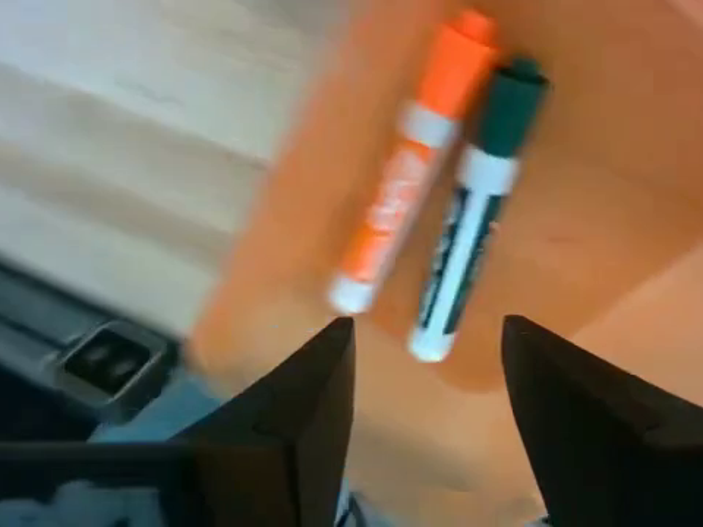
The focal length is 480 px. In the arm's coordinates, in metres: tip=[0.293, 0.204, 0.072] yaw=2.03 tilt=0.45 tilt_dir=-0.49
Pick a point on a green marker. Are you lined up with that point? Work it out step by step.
Green marker: pixel (472, 207)
Where the gripper would land: (494, 215)
Error right in the picture ≈ -0.006 m
Error up in the picture ≈ 0.003 m
Picture right, in the arm's axes = (cos(yaw), sin(yaw)) = (cos(2.03), sin(2.03)) = (-0.443, 0.896)
Picture up, in the arm's axes = (-sin(yaw), cos(yaw)) = (-0.896, -0.443)
Move = error right × picture right + error up × picture up = -0.006 × (-0.443, 0.896) + 0.003 × (-0.896, -0.443) = (0.000, -0.007) m
Goal = tip + move = (0.293, 0.204) + (0.000, -0.007) = (0.293, 0.197) m
Length of the move = √(0.000² + (-0.007)²) = 0.007 m
Lined up (within 0.02 m)? 0.007 < 0.02, so yes
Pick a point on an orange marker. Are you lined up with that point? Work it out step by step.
Orange marker: pixel (403, 176)
Where the gripper would land: (494, 215)
Error right in the picture ≈ -0.031 m
Error up in the picture ≈ 0.010 m
Picture right, in the arm's axes = (cos(yaw), sin(yaw)) = (cos(2.03), sin(2.03)) = (-0.443, 0.896)
Picture up, in the arm's axes = (-sin(yaw), cos(yaw)) = (-0.896, -0.443)
Move = error right × picture right + error up × picture up = -0.031 × (-0.443, 0.896) + 0.010 × (-0.896, -0.443) = (0.005, -0.032) m
Goal = tip + move = (0.293, 0.204) + (0.005, -0.032) = (0.298, 0.172) m
Length of the move = √(0.005² + (-0.032)²) = 0.032 m
Lined up (within 0.02 m)? 0.032 ≥ 0.02, so no
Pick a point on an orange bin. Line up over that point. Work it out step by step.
Orange bin: pixel (630, 176)
Where the gripper would land: (494, 215)
Error right in the picture ≈ 0.039 m
Error up in the picture ≈ 0.013 m
Picture right, in the arm's axes = (cos(yaw), sin(yaw)) = (cos(2.03), sin(2.03)) = (-0.443, 0.896)
Picture up, in the arm's axes = (-sin(yaw), cos(yaw)) = (-0.896, -0.443)
Move = error right × picture right + error up × picture up = 0.039 × (-0.443, 0.896) + 0.013 × (-0.896, -0.443) = (-0.029, 0.029) m
Goal = tip + move = (0.293, 0.204) + (-0.029, 0.029) = (0.264, 0.233) m
Length of the move = √((-0.029)² + 0.029²) = 0.041 m
Lined up to begin with (within 0.02 m)? 0.041 ≥ 0.02, so no
